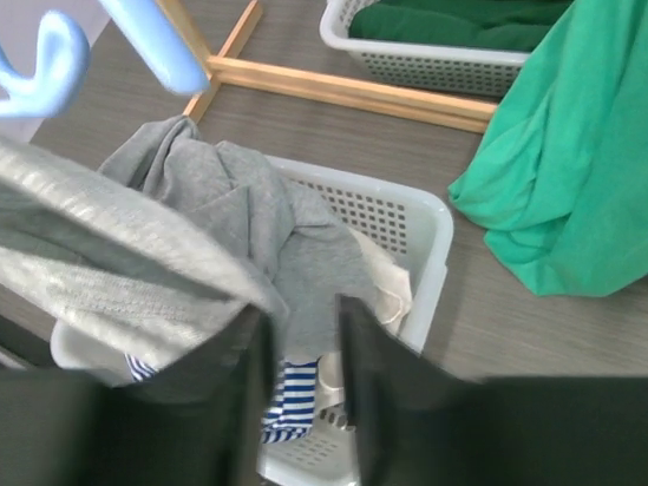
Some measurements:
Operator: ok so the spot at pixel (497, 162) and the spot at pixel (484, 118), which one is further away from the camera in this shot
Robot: spot at pixel (484, 118)
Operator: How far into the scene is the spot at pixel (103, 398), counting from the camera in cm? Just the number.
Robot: 4
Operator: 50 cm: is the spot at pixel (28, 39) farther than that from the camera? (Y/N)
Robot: Y.
